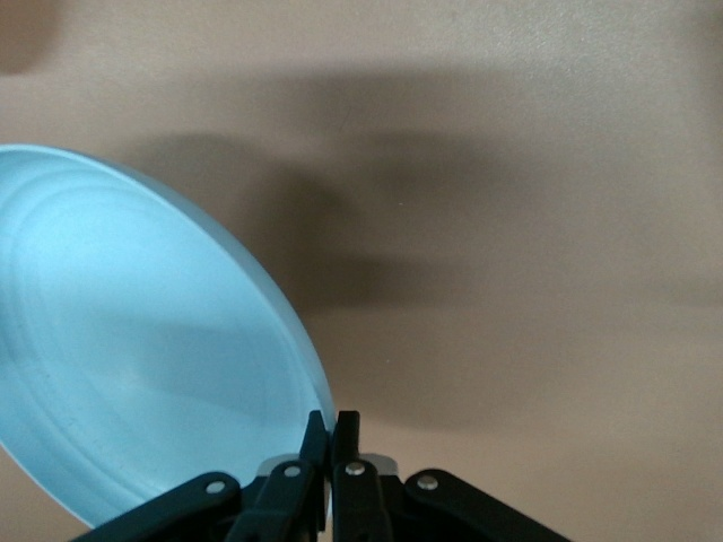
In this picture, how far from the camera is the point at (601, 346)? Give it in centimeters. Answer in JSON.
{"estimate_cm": 26.6}

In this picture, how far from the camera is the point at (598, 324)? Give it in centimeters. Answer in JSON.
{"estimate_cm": 26.1}

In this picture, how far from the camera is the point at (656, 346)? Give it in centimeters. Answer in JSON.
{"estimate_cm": 25.9}

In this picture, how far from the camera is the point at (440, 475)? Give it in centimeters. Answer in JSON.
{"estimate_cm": 10.9}

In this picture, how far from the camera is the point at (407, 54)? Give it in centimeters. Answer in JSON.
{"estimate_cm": 22.2}

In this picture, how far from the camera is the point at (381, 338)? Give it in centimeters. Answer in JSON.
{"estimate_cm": 29.4}

